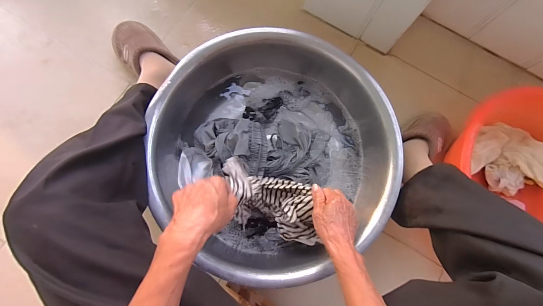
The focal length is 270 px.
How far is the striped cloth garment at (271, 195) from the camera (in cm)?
59.1
